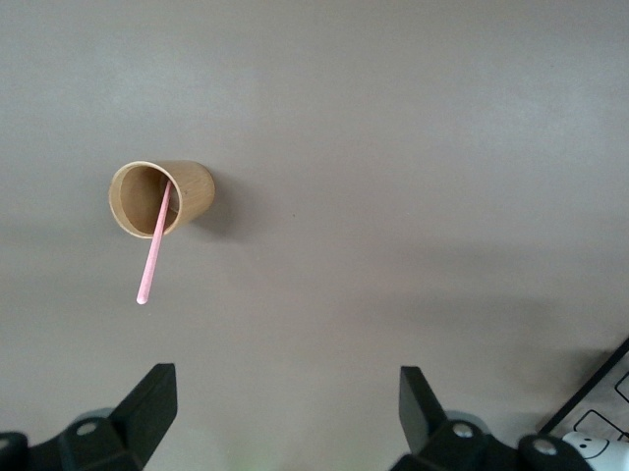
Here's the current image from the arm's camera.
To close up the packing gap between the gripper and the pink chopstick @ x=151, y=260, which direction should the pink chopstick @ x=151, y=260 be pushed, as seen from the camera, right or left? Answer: Right.
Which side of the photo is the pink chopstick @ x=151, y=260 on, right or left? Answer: Left.
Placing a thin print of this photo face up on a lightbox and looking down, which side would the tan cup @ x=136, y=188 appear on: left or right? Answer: Left.
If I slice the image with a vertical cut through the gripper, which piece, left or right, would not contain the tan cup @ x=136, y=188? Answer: Right.
